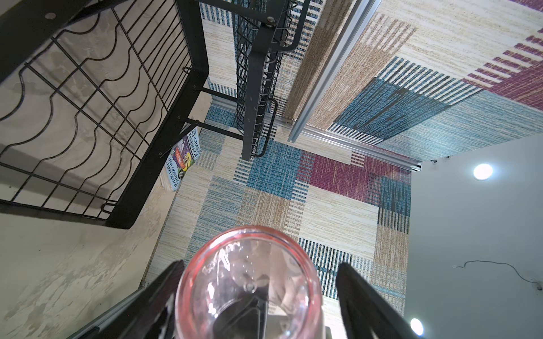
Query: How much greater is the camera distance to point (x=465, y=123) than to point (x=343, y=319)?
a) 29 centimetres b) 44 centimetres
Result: b)
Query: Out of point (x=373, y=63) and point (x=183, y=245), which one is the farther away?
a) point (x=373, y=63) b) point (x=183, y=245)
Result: b)
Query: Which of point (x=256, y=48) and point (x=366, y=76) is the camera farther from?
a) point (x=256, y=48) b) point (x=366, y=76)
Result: b)
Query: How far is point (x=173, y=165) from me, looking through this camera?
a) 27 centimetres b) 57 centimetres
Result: b)
